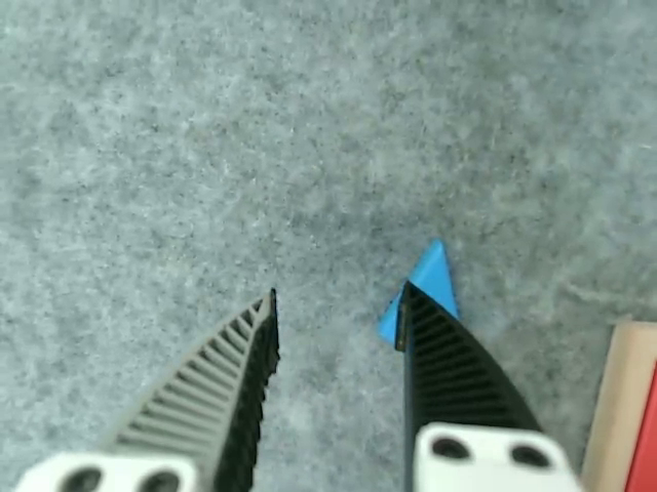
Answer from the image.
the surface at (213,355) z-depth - 10 cm
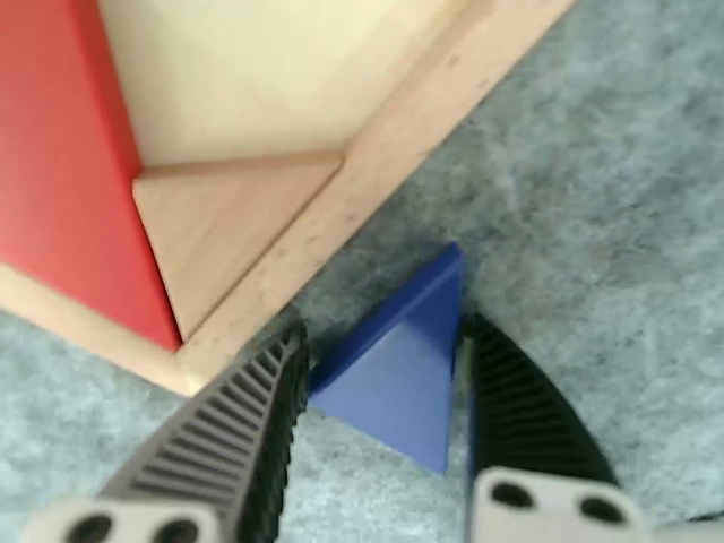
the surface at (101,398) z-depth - 12 cm
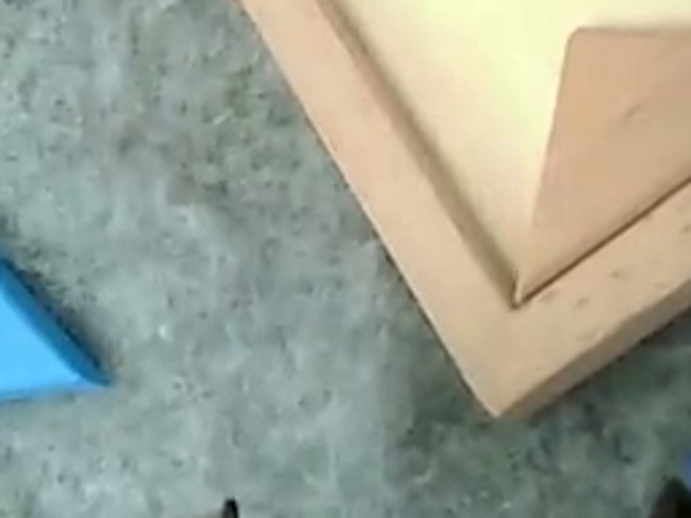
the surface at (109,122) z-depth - 18 cm
